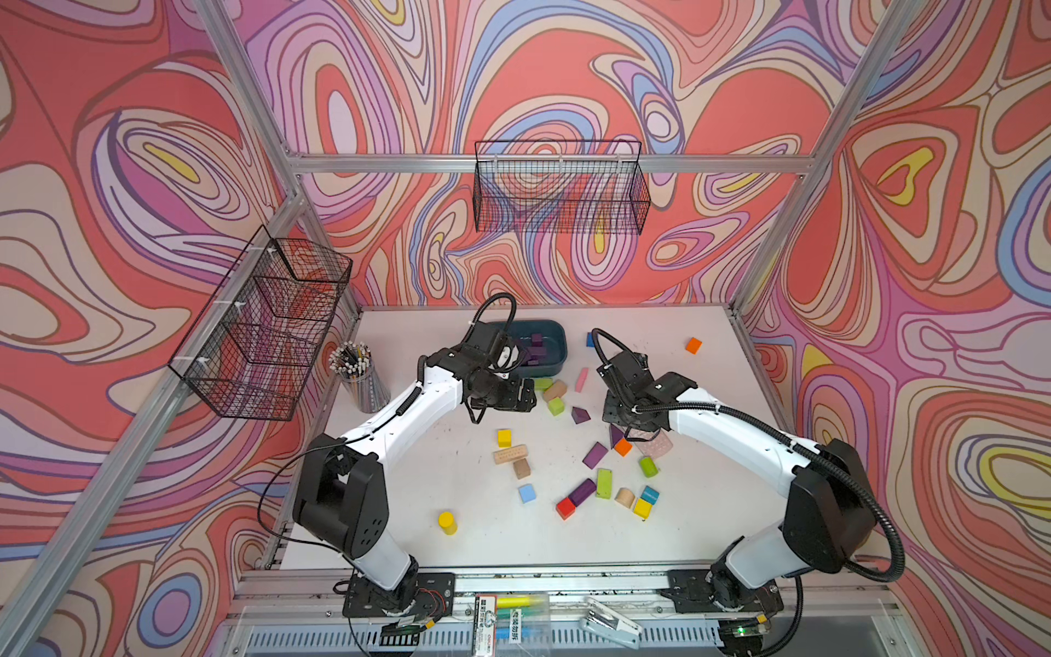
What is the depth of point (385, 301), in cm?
125.0
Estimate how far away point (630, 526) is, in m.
0.839
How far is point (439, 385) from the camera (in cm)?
57.3
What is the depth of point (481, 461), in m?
0.919
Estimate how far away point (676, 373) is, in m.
0.630
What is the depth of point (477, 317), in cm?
69.8
